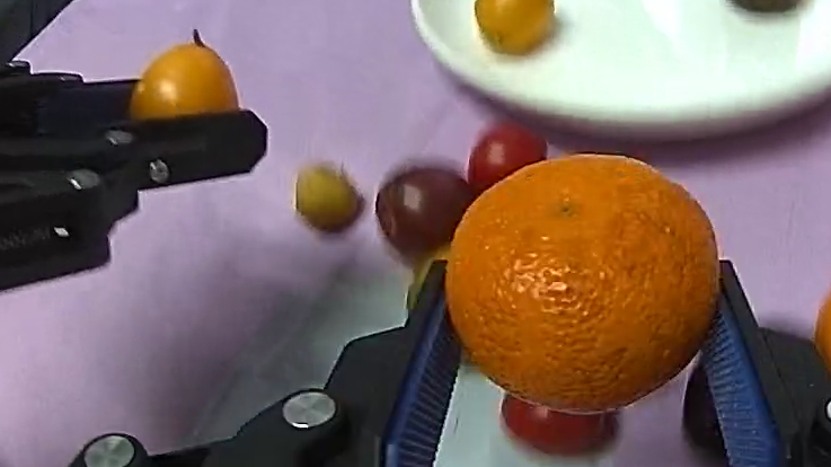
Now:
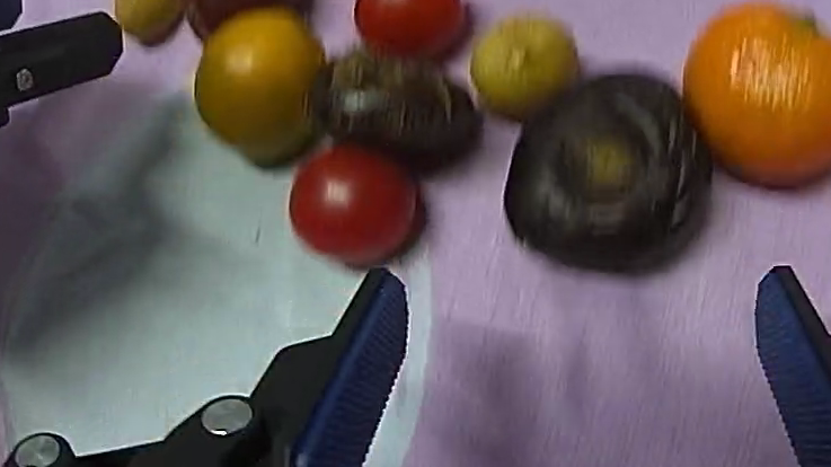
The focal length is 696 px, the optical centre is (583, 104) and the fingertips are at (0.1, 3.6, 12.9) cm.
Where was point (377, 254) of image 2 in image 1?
[569, 450]
